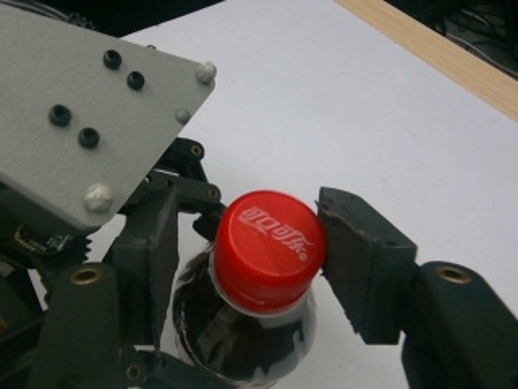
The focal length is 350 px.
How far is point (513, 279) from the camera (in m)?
0.28
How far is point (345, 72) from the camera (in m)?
0.42
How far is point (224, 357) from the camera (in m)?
0.13
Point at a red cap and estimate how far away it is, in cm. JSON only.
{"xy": [271, 242], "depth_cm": 10.3}
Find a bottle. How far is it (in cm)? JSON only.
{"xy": [243, 299], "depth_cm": 10.4}
